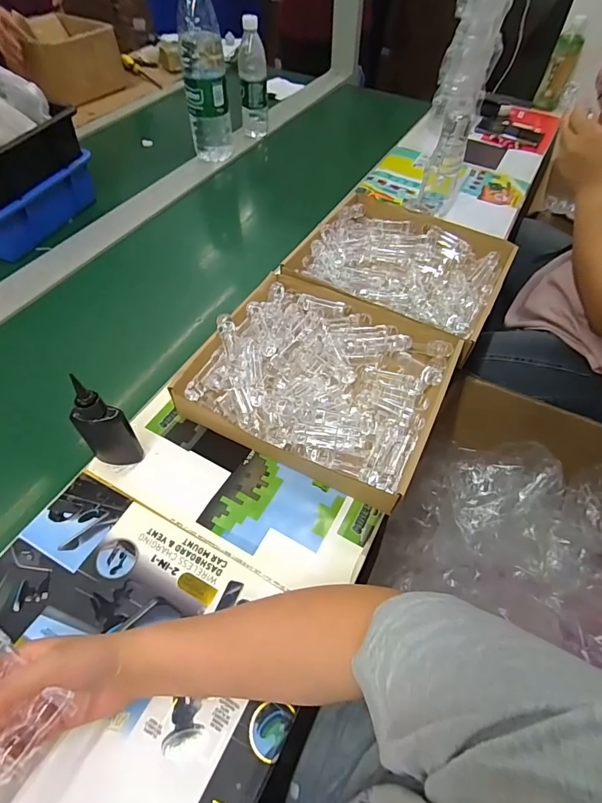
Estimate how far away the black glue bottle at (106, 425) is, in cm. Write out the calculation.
Edge pixels: (69, 374), (132, 464)
Physical size ≈ 12.1 cm
Size in the image = √((132 − 69)² + (464 − 374)²) = 110 px
Focal length ≈ 420 px
Depth = focal length × physical size ÷ size in the image = 420 × 12.1 ÷ 110 = 46.2 cm
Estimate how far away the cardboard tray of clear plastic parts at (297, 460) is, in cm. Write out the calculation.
Edge pixels: (182, 366), (414, 474)
Physical size ≈ 34.5 cm
Size in the image = √((414 − 182)² + (474 − 366)²) = 256 px
Depth = focal length × physical size ÷ size in the image = 420 × 34.5 ÷ 256 = 56.6 cm
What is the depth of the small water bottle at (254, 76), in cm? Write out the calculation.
Edge pixels: (249, 14), (254, 138)
Physical size ≈ 29.6 cm
Size in the image = √((254 − 249)² + (138 − 14)²) = 124 px
Depth = focal length × physical size ÷ size in the image = 420 × 29.6 ÷ 124 = 100.3 cm
